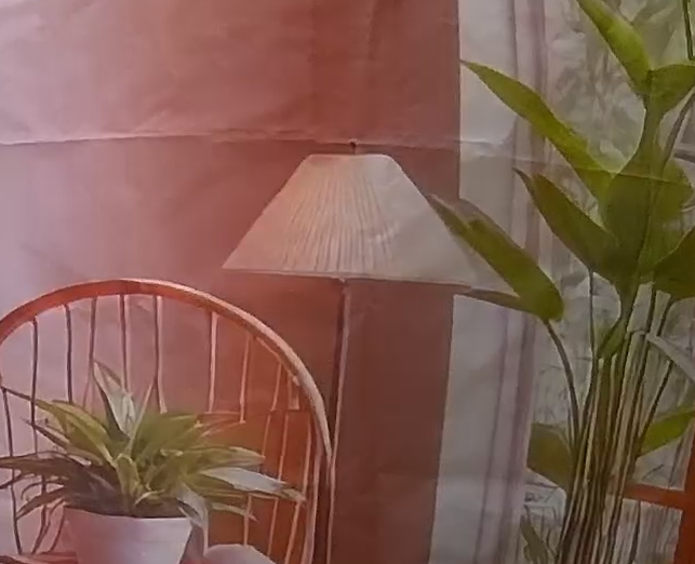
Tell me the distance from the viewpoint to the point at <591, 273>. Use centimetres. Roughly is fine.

80 centimetres

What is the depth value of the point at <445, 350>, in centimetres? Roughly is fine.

81 centimetres

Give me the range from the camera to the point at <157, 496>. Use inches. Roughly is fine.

32 inches

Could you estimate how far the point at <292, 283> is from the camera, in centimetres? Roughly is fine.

79 centimetres

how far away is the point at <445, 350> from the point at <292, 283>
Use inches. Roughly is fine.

7 inches

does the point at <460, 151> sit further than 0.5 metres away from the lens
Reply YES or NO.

YES

